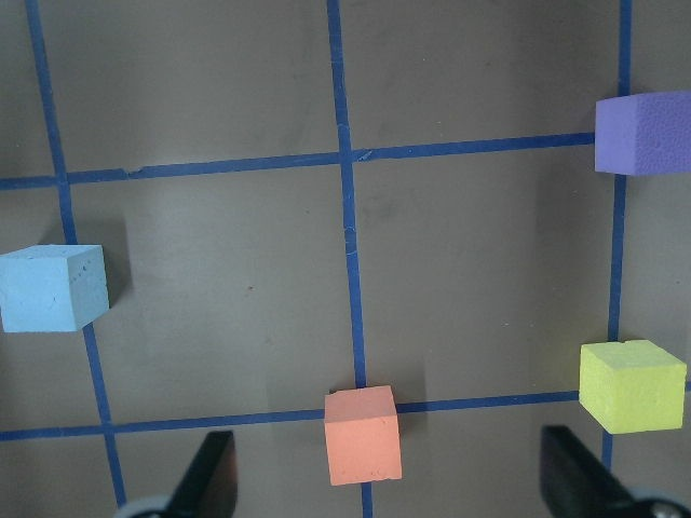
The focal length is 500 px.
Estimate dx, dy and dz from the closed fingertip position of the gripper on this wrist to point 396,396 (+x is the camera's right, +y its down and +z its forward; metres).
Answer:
(0.035, 0.073, 0.316)

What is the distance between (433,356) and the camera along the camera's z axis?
1.537 feet

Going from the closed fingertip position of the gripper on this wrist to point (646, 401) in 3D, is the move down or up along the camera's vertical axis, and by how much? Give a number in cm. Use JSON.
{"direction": "down", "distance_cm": 6.1}

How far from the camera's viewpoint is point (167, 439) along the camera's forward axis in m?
0.485

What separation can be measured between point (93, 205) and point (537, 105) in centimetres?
38.9

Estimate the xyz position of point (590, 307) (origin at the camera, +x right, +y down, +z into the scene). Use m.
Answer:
(0.222, 0.044, 0.459)

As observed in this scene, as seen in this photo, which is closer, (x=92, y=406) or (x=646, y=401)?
(x=646, y=401)

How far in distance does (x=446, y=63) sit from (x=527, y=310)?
9.01 inches

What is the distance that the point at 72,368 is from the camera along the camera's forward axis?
1.536ft

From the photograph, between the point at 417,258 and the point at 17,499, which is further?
the point at 17,499

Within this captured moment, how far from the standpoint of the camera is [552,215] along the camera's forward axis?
0.441 meters

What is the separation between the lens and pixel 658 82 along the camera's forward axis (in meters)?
0.417

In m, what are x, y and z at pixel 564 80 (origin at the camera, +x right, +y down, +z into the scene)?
(0.180, -0.149, 0.417)

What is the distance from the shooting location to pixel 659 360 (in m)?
0.417

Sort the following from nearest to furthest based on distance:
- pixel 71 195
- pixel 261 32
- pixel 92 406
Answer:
pixel 261 32 → pixel 71 195 → pixel 92 406

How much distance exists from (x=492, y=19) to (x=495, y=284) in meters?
0.223

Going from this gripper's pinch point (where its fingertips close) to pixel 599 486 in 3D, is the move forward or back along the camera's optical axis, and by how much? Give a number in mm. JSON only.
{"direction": "back", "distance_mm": 49}

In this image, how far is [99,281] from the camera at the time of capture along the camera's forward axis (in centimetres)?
43.6

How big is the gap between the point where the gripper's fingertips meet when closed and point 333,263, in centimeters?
29.4

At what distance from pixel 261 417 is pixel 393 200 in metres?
0.240

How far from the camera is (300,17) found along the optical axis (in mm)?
405

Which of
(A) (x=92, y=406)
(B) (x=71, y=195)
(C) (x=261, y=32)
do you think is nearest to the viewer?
(C) (x=261, y=32)

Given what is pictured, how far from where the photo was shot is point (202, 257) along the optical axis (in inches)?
17.57

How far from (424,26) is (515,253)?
0.207 metres

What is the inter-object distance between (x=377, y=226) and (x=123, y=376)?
275 mm

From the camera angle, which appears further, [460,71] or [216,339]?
[216,339]

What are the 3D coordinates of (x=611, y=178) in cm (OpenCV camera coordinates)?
(22.8, -7.0, 43.4)
